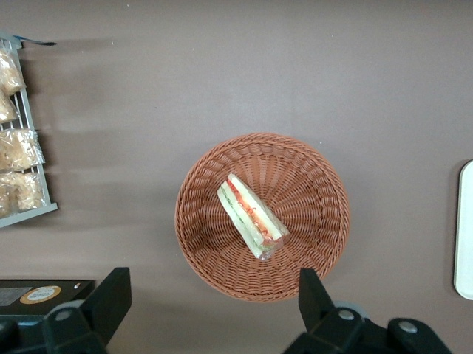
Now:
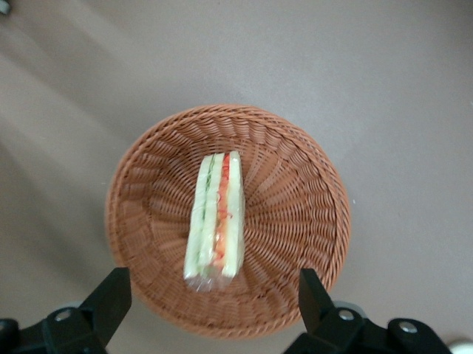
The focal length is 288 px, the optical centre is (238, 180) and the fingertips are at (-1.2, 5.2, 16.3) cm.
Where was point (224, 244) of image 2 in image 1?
[263, 224]
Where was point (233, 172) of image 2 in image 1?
[238, 186]
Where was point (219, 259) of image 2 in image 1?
[266, 234]
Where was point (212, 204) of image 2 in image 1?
[241, 211]
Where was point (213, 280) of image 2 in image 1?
[272, 247]
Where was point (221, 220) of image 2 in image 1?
[252, 215]
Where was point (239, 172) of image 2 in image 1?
[241, 183]
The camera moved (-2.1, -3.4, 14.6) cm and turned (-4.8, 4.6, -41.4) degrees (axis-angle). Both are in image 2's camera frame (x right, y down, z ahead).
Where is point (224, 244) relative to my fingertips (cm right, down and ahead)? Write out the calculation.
Match in image 1: (263, 224)
Lens distortion: small
Without the rotation = (263, 224) rotated by (4.8, -4.6, 41.4) degrees = (215, 199)
Shift in y = 199 - 244 = -45 px
Pixels from centre = 199 - 180 = 19 px
Depth = (focal length * move down - pixels from centre * move ahead) / shift = (288 * (-3.4) - 19 * 14.6) / (-45) = (-979.2 - 277.4) / (-45) = -1256.6 / (-45) = 27.9 cm
Right of the camera = (x - centre x) * depth / focal length = (224 - 238) * 27.9 / 288 = -1.4 cm
Down from the camera = (y - centre y) * depth / focal length = (244 - 180) * 27.9 / 288 = 6.2 cm
Offset = (right, down, depth) - fingertips = (-1.4, 6.2, 27.9) - (-1.2, 5.2, 16.3) = (-0.2, 1.0, 11.6) cm
Between the fingers? no
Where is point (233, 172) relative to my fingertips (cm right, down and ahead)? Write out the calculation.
Match in image 1: (238, 186)
Lens distortion: small
Without the rotation = (238, 186) rotated by (4.8, -4.6, 41.4) degrees = (221, 154)
Shift in y = 154 - 172 = -18 px
Pixels from centre = 154 - 180 = -26 px
Depth = (focal length * move down - pixels from centre * move ahead) / shift = (288 * (-3.4) - (-26) * 14.6) / (-18) = (-979.2 - (-379.6)) / (-18) = -599.6 / (-18) = 33.3 cm
Right of the camera = (x - centre x) * depth / focal length = (233 - 238) * 33.3 / 288 = -0.6 cm
Down from the camera = (y - centre y) * depth / focal length = (172 - 180) * 33.3 / 288 = -0.9 cm
Offset = (right, down, depth) - fingertips = (-0.6, -0.9, 33.3) - (-1.2, 5.2, 16.3) = (0.6, -6.1, 17.0) cm
Between the fingers? no
